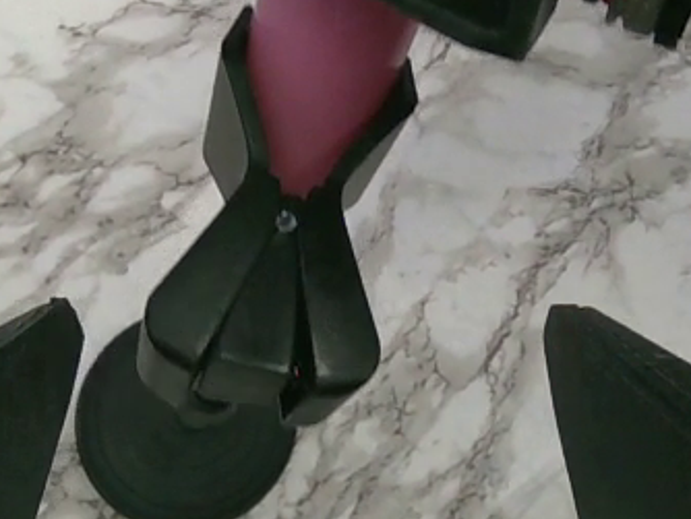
Question: depth of the surface at (547, 114)
Answer in a sentence.
Answer: The distance between the camera and the surface at (547, 114) comes out to 54.4 centimeters.

Question: More than 80 centimeters between the camera and the surface at (429, 242)?
Answer: Nope.

Question: I'm wondering how far the surface at (42, 189) is from the surface at (485, 451). Answer in a sentence.
Answer: The actual distance between the surface at (485, 451) and the surface at (42, 189) is close to 28.5 centimeters.

Question: The surface at (425, 156) — depth? Answer in a sentence.
Answer: The camera sees the surface at (425, 156) at a depth of 51.1 centimeters.

Question: What's nearer the camera in this picture, the surface at (367, 515) or the surface at (441, 255)? Answer in a sentence.
Answer: Comparing the surface at (367, 515) with the surface at (441, 255), the nearer to the camera is the surface at (367, 515).

Question: Estimate the camera's range to the surface at (485, 451). Answer in a sentence.
Answer: Measured from the camera, the surface at (485, 451) is 44.9 centimeters away.

Question: Can you tell if the surface at (42, 189) is more than 21 centimeters away from the camera?
Answer: Yep.

Question: What's the 3D distance the surface at (425, 156) to the surface at (441, 255)? Answer in a sentence.
Answer: The distance separating the surface at (425, 156) and the surface at (441, 255) is roughly 6.7 centimeters.

